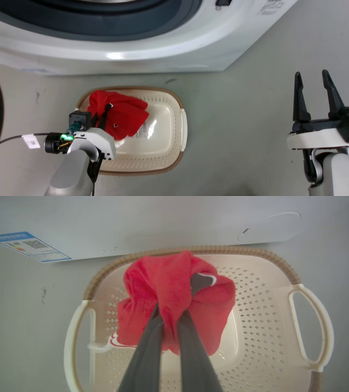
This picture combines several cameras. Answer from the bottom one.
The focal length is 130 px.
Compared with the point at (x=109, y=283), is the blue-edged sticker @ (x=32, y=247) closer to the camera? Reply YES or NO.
NO

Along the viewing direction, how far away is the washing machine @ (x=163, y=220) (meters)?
0.217

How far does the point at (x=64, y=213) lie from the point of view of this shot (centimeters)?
17.9

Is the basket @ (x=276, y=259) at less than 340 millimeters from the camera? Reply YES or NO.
YES

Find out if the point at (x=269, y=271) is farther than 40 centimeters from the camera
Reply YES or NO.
NO

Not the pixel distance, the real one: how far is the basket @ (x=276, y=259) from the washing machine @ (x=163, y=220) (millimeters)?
181

